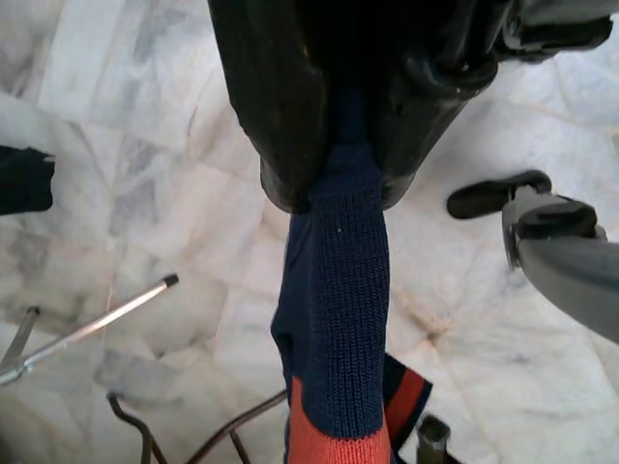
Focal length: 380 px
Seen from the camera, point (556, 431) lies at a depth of eight hundred ninety-three millimetres.
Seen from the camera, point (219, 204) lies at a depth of eight hundred thirty-five millimetres.
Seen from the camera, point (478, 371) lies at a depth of eight hundred seventy-seven millimetres.
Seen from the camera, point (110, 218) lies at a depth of eight hundred eighty-nine millimetres.
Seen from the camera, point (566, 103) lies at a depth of six hundred fifty-seven millimetres.
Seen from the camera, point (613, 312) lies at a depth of two hundred seventy millimetres.
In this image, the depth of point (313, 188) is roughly seventy-two millimetres.
